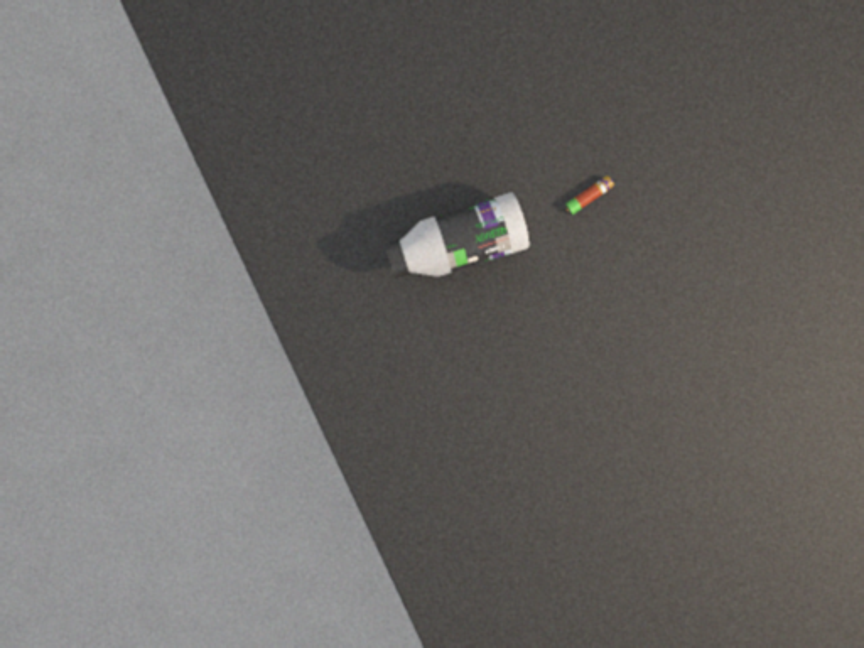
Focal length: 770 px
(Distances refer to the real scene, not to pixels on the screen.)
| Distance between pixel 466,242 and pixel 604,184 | 137 mm |
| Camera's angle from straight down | 2° |
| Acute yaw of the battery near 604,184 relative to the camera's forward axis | 56° |
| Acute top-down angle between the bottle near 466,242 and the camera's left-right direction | 18° |
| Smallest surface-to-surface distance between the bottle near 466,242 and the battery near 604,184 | 44 mm |
